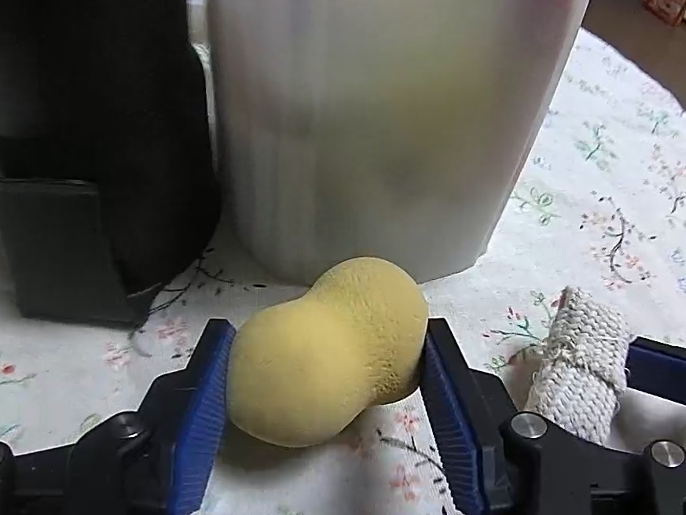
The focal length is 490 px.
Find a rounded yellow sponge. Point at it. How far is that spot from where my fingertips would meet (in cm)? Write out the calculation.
Where the fingertips would meet: pixel (323, 336), depth ≈ 13.1 cm
Rounded yellow sponge: pixel (330, 354), depth ≈ 10.3 cm
Ahead = object depth - fingertip depth = 10.3 - 13.1 = -2.8 cm
Right of the fingertips ≈ 0.2 cm
Down from the fingertips ≈ -0.3 cm
Straight-line distance = √(ahead² + right² + down²) = √((-2.8)² + 0.2² + (-0.3)²) = 2.8 cm
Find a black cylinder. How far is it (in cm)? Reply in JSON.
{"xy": [82, 67], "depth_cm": 8.9}
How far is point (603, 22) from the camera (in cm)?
171.1
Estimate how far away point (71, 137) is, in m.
0.097
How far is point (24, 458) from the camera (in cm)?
6.7
